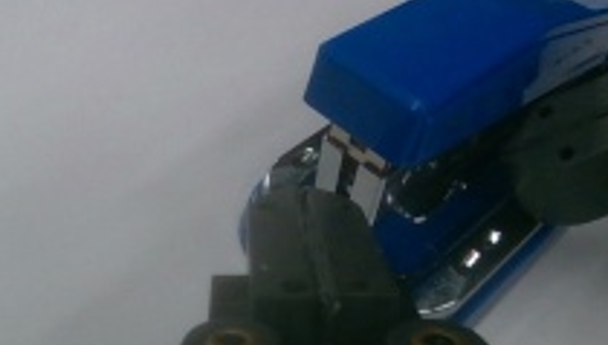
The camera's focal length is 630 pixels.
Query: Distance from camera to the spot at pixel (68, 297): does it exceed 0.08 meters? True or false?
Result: true
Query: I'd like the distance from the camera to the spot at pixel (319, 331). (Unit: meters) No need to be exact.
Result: Maybe 0.06 meters.
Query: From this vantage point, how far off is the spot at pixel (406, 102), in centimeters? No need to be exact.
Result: 10 centimeters, roughly.
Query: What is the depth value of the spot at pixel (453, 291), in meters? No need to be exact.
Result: Approximately 0.13 meters.
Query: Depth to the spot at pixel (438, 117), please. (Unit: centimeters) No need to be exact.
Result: I'd say 10 centimeters.
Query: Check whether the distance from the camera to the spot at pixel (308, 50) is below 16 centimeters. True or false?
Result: false
